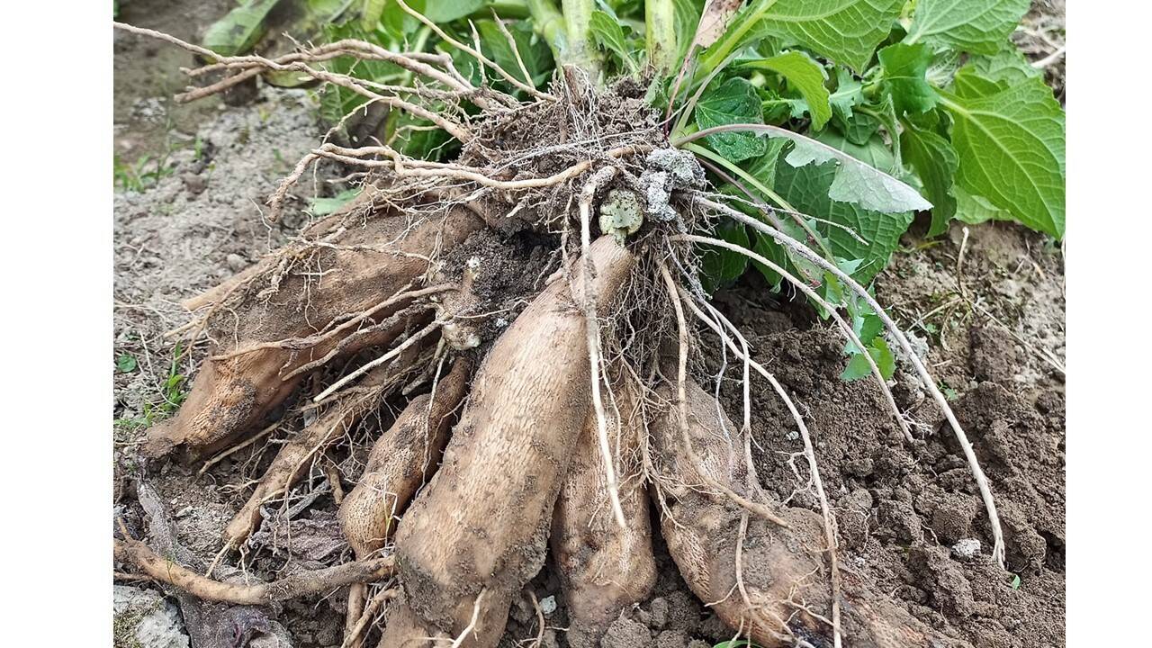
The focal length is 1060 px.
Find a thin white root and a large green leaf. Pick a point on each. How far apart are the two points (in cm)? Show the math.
Thin white root: at (908, 351), depth ≈ 55.1 cm
Large green leaf: at (1014, 152), depth ≈ 66.1 cm
Difference across the image ≈ 15.7 cm
Depth difference = 66.1 - 55.1 = 11.0 cm
Straight-line distance = √(difference across the image² + depth difference²) = √(15.7² + 11.0²) = 19.2 cm
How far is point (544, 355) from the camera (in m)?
0.578
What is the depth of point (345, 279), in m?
0.655
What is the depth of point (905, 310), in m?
0.738
